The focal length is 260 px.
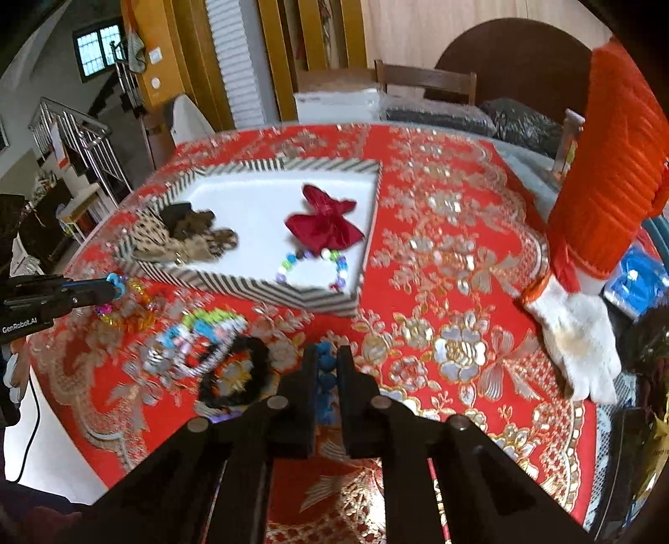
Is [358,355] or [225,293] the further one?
[225,293]

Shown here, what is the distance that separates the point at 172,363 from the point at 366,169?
0.334 metres

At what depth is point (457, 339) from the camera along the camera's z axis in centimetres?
19.0

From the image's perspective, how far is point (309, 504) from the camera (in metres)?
0.125

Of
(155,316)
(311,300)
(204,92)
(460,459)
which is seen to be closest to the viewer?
(460,459)

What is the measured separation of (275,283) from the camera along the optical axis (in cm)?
19.9

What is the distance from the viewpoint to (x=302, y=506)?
0.410 feet

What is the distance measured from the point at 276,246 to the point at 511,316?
255mm

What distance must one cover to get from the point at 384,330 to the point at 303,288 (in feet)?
0.245

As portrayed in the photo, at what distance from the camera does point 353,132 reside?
1.641 feet

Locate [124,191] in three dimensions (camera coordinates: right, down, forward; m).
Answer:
(-1.905, -0.913, 1.790)

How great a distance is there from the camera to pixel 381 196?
1.067 feet

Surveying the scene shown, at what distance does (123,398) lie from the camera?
0.587ft

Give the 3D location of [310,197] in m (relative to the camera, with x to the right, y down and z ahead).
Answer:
(-0.015, -0.103, 0.285)

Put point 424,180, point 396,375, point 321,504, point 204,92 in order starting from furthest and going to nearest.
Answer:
point 204,92, point 424,180, point 396,375, point 321,504

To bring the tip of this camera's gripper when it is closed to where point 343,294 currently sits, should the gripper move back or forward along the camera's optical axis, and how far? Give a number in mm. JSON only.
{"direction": "forward", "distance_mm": 59}

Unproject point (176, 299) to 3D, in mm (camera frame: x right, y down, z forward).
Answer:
(-162, 14, 250)

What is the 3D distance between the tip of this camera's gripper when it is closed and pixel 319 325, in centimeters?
8.6

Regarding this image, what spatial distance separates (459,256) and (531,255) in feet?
0.354

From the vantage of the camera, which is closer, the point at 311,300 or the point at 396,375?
the point at 396,375

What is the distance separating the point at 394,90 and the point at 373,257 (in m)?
1.070

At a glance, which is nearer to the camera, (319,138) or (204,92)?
(319,138)

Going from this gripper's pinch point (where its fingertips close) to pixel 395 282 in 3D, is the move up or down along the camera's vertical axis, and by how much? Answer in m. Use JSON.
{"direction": "up", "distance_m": 0.040}

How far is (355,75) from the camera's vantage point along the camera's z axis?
761 millimetres

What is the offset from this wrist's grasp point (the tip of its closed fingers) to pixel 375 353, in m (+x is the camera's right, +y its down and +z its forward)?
(0.040, 0.016, 0.064)

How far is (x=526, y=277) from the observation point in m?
0.217

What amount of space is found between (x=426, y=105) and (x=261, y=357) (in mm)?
796
